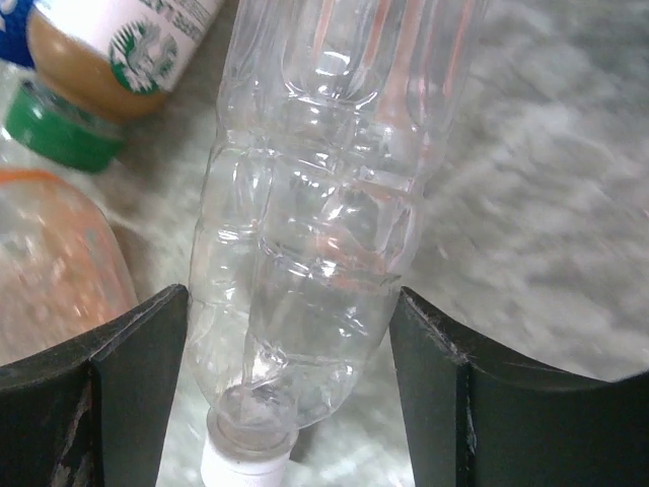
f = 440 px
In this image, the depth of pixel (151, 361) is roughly 4.4 inches.
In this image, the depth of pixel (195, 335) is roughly 5.4 inches.
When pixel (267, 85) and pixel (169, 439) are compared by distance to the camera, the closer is pixel (267, 85).
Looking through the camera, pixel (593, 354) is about 5.6 inches away.
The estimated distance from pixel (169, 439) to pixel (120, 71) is 5.9 inches.
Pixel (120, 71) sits 6.0 inches from the camera.
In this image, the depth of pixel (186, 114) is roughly 7.3 inches.
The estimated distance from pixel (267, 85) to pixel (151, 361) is 3.1 inches.
